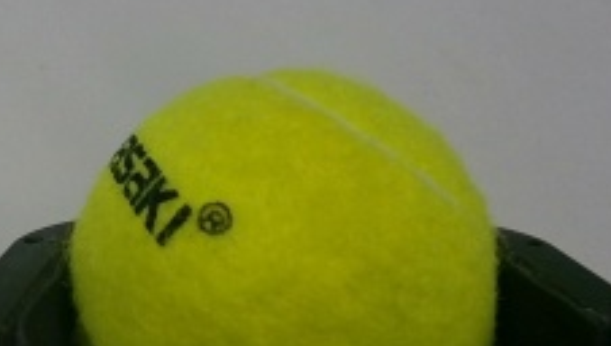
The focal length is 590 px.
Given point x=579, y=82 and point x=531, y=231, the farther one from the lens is point x=579, y=82.
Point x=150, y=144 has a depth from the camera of 7.7 cm.
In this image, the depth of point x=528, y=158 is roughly 18.7 cm.
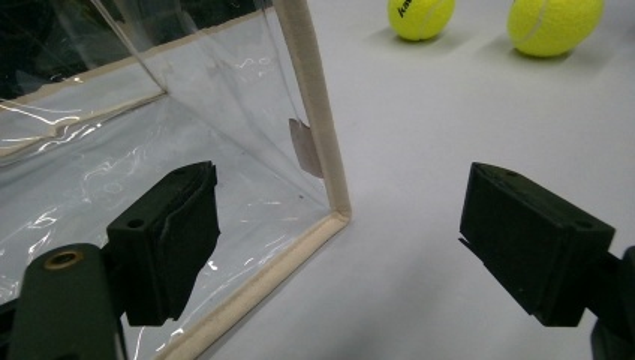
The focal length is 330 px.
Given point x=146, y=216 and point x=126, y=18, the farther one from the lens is point x=126, y=18.
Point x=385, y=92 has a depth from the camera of 28.1 cm.
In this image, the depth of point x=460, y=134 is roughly 22.8 cm.
